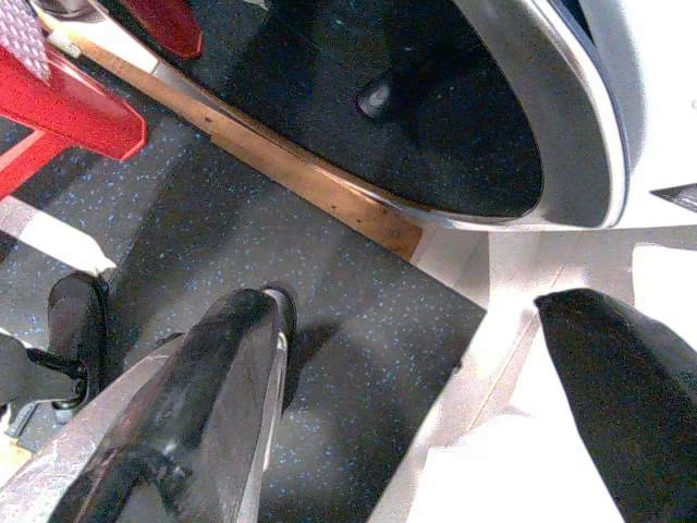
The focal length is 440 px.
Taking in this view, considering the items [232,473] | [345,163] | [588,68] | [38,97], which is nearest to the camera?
[232,473]

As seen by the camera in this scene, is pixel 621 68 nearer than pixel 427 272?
Yes

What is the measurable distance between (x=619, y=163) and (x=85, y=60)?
2.302ft

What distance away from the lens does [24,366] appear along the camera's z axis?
0.430 m

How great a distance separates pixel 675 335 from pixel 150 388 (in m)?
0.084

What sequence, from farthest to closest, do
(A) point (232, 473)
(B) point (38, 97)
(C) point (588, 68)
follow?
(B) point (38, 97) → (C) point (588, 68) → (A) point (232, 473)

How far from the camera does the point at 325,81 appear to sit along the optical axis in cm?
58.6

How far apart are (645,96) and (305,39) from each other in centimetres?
50.0

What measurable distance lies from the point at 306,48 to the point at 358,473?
1.999 ft

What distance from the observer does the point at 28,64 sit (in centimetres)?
37.2

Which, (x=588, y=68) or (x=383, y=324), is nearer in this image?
(x=588, y=68)

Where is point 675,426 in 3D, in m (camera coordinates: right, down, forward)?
(0.046, 0.024, 0.062)

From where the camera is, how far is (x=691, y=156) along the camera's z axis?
183mm

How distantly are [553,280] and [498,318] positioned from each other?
107 mm

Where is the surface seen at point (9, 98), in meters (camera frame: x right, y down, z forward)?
(-0.293, -0.137, 0.379)

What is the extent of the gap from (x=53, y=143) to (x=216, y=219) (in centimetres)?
21.0

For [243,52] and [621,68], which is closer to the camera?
[621,68]

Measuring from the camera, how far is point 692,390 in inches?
2.43

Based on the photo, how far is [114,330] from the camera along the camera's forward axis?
61.5 centimetres

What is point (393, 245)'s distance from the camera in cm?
70.0

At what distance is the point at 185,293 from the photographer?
0.622 meters

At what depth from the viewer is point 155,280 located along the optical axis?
2.025ft

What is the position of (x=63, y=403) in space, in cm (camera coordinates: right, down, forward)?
(-34.6, 17.7, 53.2)
